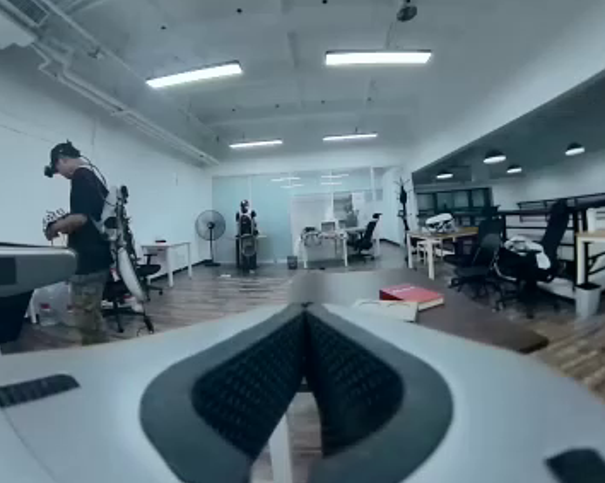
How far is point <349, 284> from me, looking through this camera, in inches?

57.1

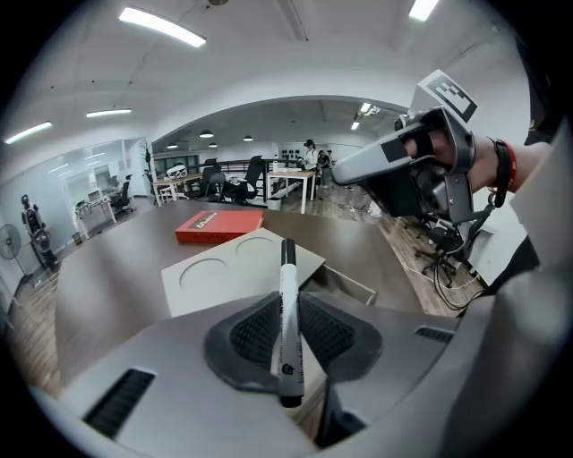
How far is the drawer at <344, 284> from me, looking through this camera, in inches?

8.3

